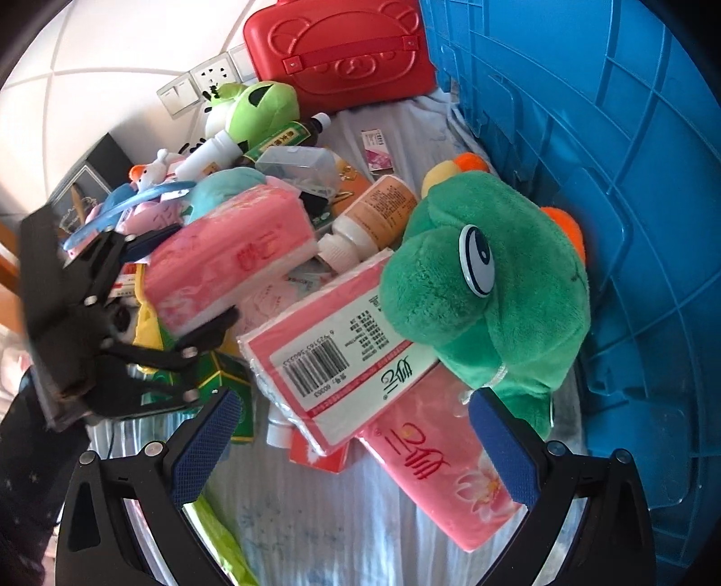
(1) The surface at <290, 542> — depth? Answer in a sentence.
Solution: In camera coordinates, the surface at <290, 542> has a depth of 175 millimetres.
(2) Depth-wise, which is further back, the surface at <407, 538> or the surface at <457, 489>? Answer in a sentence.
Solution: Seen from the camera, of the surface at <407, 538> and the surface at <457, 489> the further one is the surface at <407, 538>.
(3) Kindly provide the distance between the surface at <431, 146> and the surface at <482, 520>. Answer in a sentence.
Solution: Going straight from the surface at <431, 146> to the surface at <482, 520> covers 415 millimetres.
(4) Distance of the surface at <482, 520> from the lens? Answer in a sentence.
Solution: From where the picture was taken, the surface at <482, 520> is about 121 millimetres away.
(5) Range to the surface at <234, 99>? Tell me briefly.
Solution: The surface at <234, 99> is at a depth of 308 millimetres.
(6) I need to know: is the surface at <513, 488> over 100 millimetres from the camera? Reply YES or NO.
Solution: NO
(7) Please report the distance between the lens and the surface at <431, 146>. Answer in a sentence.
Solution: The distance between the lens and the surface at <431, 146> is 333 millimetres.
